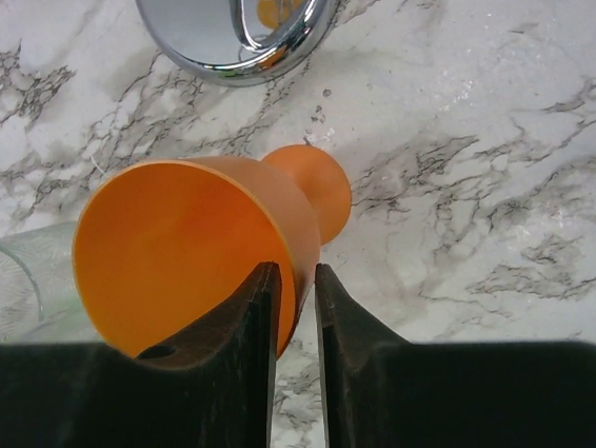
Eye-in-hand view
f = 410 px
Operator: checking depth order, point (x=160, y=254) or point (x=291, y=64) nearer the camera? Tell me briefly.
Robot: Point (x=160, y=254) is nearer.
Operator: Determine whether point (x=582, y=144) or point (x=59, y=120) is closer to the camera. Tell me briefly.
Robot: The closer one is point (x=582, y=144).
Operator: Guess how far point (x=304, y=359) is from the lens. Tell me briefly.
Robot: It's about 0.321m away.
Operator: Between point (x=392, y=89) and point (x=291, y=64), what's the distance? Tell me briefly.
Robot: That's roughly 0.069m.
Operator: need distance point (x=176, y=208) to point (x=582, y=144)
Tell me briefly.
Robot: Close to 0.235m.
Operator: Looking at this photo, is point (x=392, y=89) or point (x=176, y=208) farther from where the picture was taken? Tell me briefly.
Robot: I'd go with point (x=392, y=89).
